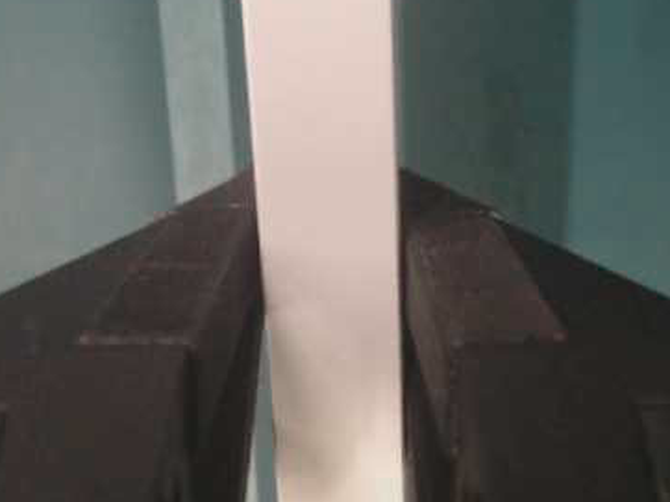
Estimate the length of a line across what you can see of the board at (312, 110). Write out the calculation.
Actual span ~ 1.4 cm
Endpoints: (251, 113), (395, 108)
Apparent span = sqrt((395 - 251)**2 + (113 - 108)**2) = 144 px
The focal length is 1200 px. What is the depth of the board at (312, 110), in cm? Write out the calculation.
Depth = focal length * actual span / apparent span = 1200 * 1.4 / 144 = 11.7 cm
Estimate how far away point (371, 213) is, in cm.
12.3
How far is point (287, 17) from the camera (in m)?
0.117
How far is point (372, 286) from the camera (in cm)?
12.6
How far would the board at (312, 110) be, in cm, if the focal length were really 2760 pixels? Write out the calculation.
Depth = focal length * actual span / apparent span = 2760 * 1.4 / 144 = 26.8 cm
